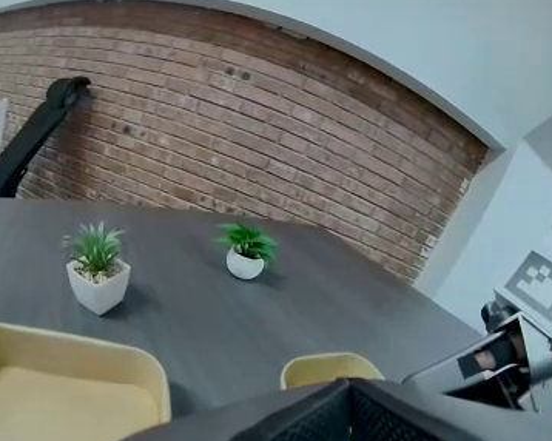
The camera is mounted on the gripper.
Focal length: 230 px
How far into the scene is the yellow container located at (326, 369), counting from the camera, in metres?
Answer:
0.210 m or so.
The brick wall located at (236, 128) and the point at (424, 353): distance, in metres?
Answer:
Just about 0.989 m.
Let me know the depth of the point at (480, 313). Use metres.
Answer:
The camera is 0.733 m from the point at (480, 313).
what is distance of the brick wall located at (236, 128) to the camera
Use metres.
Answer:
About 0.963 m from the camera.
How far back from the lens is the point at (538, 221), in metres?
Answer:
Maybe 0.608 m.
What distance is the point at (424, 353) from the camera at, in metres?
Answer:
I'd estimate 0.310 m.
is the point at (244, 302) further away than 0.16 m from cam
Return a boolean.
Answer:
True
